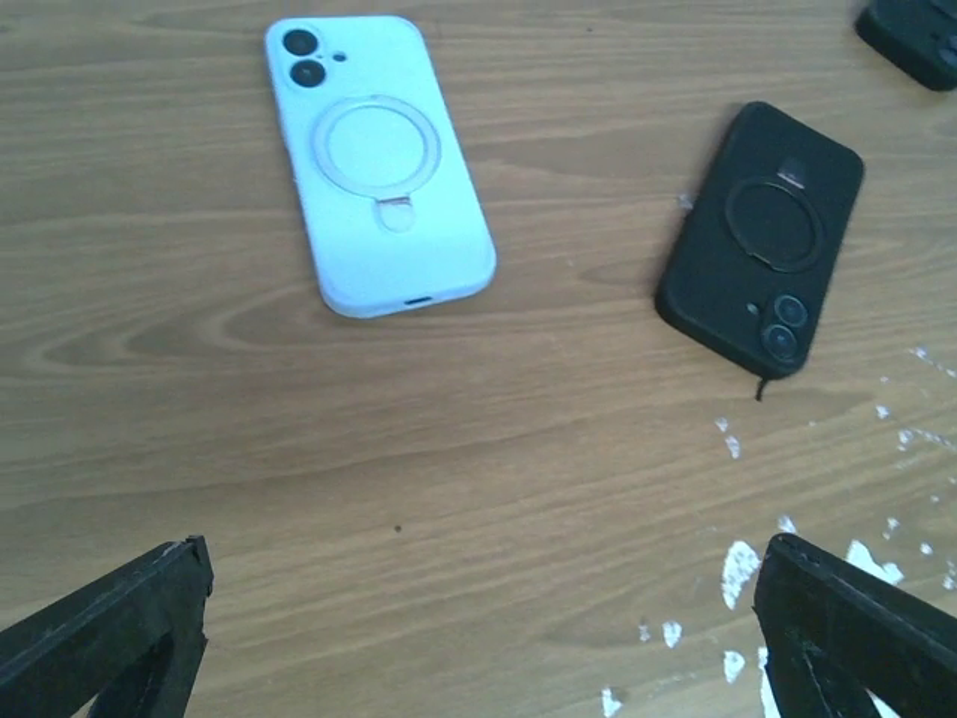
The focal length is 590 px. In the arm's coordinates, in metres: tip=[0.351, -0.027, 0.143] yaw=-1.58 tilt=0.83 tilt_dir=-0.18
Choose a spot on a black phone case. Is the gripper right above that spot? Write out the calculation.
Black phone case: pixel (912, 30)
Spot straight below the gripper: (417, 583)
Offset right in the picture ≈ 0.294 m
Offset up in the picture ≈ 0.315 m
Picture right, in the arm's axes = (cos(yaw), sin(yaw)) = (cos(-1.58), sin(-1.58)) = (-0.009, -1.000)
Picture up, in the arm's axes = (-sin(yaw), cos(yaw)) = (1.000, -0.009)
Move = offset right * picture right + offset up * picture up = 0.294 * (-0.009, -1.000) + 0.315 * (1.000, -0.009) = (0.312, -0.297) m
Goal = tip + move = (0.351, -0.027) + (0.312, -0.297) = (0.663, -0.324) m
Distance to move = sqrt(0.312^2 + (-0.297)^2) = 0.431 m
Lined up (within 0.02 m)? 0.431 >= 0.02, so no
